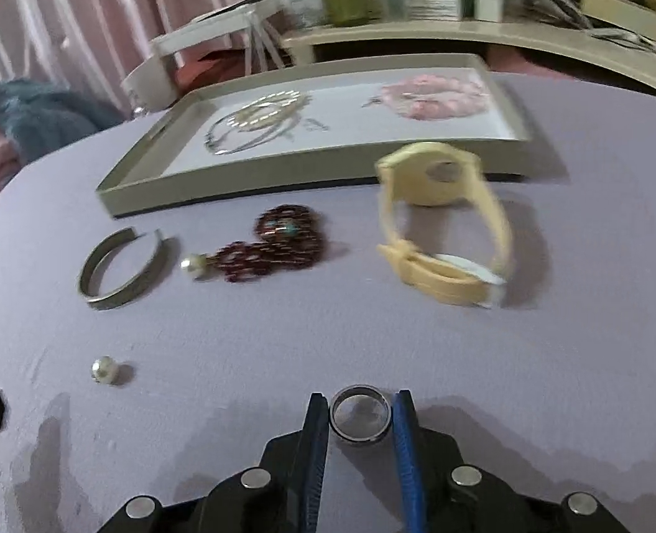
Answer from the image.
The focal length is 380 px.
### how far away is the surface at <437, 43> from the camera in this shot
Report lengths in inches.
About 25.7 in

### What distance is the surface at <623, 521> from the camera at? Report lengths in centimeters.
About 7.7 cm

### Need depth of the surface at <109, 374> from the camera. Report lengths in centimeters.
About 15.9 cm

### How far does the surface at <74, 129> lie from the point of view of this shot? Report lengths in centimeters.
About 92.7 cm

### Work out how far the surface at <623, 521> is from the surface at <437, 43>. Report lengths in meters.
About 0.792 m

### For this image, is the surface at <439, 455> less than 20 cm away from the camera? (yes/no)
Yes

